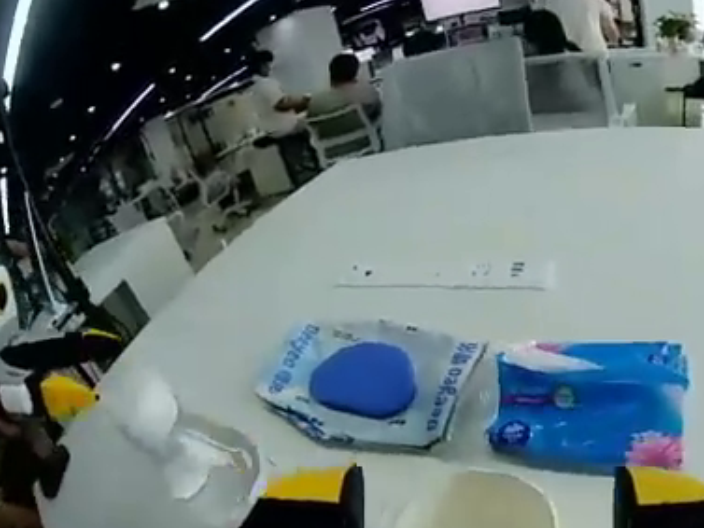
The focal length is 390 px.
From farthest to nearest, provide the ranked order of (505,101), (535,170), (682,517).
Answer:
(505,101)
(535,170)
(682,517)

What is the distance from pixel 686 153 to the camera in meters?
0.50

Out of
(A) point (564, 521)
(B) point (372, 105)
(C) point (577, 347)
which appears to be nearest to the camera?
(A) point (564, 521)

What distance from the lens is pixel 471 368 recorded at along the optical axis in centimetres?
29.1

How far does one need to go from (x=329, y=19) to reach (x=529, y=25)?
4407mm

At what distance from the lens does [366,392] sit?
32.9 centimetres

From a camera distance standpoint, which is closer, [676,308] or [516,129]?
[676,308]

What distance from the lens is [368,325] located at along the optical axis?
39.9 centimetres

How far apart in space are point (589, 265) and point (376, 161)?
0.79 meters

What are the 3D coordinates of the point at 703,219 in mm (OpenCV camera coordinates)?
(421, -67, 343)

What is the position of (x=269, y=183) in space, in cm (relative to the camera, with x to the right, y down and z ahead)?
(-102.5, -94.6, 463.7)

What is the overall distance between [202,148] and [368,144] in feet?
11.51

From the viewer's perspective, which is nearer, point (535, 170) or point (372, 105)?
point (535, 170)

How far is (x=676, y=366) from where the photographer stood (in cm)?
18.0

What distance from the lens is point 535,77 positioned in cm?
146.0

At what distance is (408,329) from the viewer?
37.0cm

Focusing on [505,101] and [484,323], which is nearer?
[484,323]

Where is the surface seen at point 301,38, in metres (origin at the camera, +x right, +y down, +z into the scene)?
(-0.975, -3.211, 5.075)

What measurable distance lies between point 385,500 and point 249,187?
4864 mm

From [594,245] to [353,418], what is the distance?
325 mm

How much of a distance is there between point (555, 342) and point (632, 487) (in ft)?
0.85

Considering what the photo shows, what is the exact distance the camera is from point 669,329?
250 millimetres

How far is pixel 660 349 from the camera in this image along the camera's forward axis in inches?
8.43
